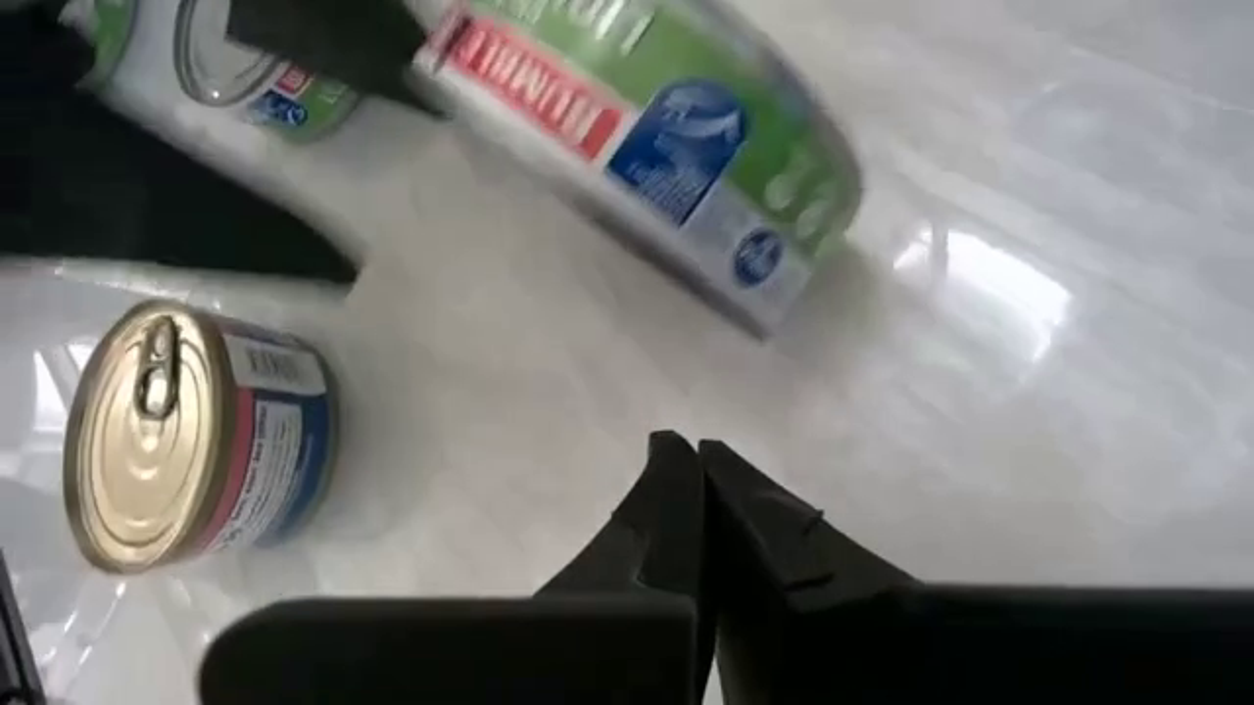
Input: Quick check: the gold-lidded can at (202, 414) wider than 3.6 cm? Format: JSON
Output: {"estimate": true}
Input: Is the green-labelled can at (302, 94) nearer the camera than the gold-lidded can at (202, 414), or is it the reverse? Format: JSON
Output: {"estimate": "gold-lidded can"}
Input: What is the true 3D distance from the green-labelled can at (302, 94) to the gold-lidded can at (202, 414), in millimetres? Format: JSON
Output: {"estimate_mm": 124}
